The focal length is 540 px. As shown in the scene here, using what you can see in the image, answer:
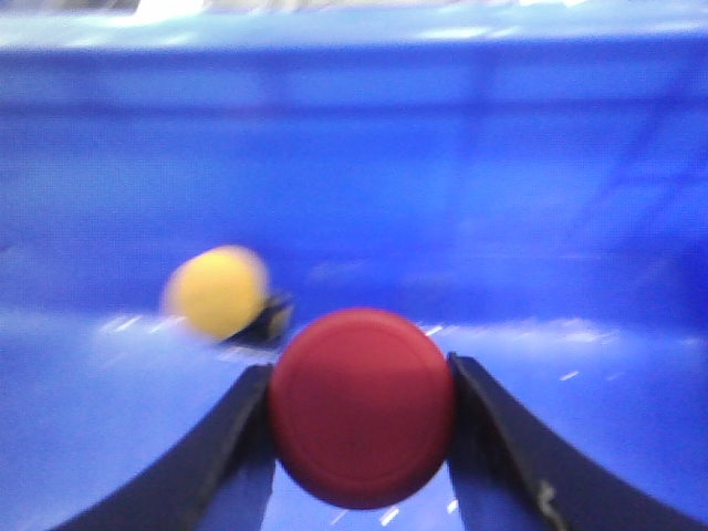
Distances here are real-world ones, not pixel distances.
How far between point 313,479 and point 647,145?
6.75 inches

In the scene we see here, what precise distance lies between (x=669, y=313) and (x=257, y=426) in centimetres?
25.3

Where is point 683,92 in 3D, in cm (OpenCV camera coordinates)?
(10.3, -5.1, 17.3)

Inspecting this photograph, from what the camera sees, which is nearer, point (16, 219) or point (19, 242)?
point (16, 219)

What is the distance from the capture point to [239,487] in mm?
71

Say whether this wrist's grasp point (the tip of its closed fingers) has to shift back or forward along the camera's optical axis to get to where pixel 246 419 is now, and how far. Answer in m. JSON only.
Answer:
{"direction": "back", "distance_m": 0.028}

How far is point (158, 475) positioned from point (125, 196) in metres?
0.21

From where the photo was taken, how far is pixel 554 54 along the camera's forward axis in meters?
0.16

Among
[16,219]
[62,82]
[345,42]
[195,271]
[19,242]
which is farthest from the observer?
[19,242]

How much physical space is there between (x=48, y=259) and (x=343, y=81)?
0.753ft

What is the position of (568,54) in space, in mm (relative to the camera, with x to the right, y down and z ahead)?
(62, -59, 162)

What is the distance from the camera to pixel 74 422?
0.903ft

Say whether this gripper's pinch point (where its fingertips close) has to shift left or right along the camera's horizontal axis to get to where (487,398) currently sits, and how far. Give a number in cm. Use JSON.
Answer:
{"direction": "right", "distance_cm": 2.1}

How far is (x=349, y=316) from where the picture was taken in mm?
105

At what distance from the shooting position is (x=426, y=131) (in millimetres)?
197

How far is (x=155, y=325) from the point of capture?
29.4cm

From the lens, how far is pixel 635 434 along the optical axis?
252mm

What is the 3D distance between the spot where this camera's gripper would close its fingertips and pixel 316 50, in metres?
0.11

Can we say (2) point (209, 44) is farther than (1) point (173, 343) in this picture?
No

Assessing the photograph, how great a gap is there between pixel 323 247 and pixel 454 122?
0.401 feet

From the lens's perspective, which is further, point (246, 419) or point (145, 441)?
point (145, 441)

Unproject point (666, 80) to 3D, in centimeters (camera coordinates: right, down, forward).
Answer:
(9.5, -5.4, 16.9)

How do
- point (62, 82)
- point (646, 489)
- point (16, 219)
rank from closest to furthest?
point (62, 82) < point (646, 489) < point (16, 219)

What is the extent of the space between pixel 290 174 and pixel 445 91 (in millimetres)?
79

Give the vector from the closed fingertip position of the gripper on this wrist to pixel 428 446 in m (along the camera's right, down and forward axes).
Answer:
(0.012, 0.003, -0.019)

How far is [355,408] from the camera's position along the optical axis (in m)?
0.10

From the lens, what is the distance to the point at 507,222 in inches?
10.10
